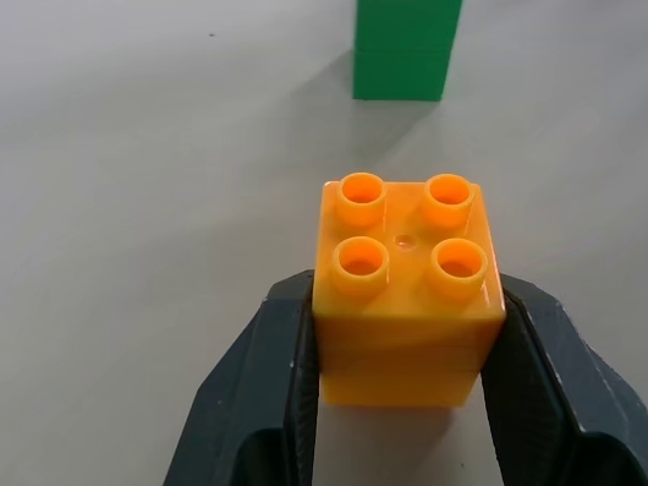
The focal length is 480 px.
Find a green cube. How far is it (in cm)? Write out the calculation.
Position in the image: (407, 28)
Edge pixels: (355, 29), (455, 31)
Apparent span = sqrt((455 - 355)^2 + (31 - 29)^2) = 100 px
Actual span ≈ 3.3 cm
Depth = focal length * actual span / apparent span = 480 * 3.3 / 100 = 15.8 cm
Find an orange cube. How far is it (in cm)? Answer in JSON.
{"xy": [407, 290], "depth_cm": 8.0}
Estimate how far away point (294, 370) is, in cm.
6.6
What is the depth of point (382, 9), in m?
0.150
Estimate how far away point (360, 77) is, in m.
0.171
